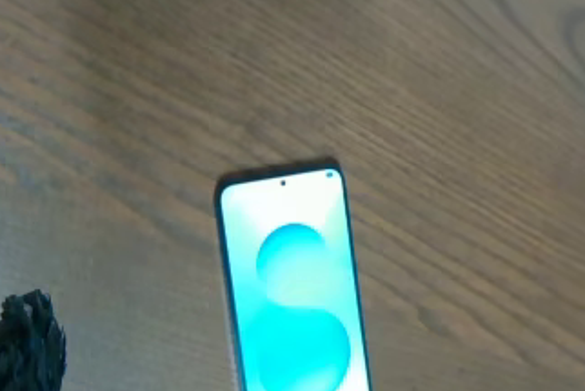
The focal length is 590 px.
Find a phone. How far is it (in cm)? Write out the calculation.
Location: (282, 208)
Endpoints: (231, 323), (361, 306)
Size in the image = √((361 − 231)² + (323 − 306)²) = 131 px
Physical size ≈ 7.6 cm
Depth = focal length × physical size ÷ size in the image = 590 × 7.6 ÷ 131 = 34.2 cm
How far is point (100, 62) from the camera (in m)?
0.290
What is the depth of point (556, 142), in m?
0.434
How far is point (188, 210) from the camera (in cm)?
30.7
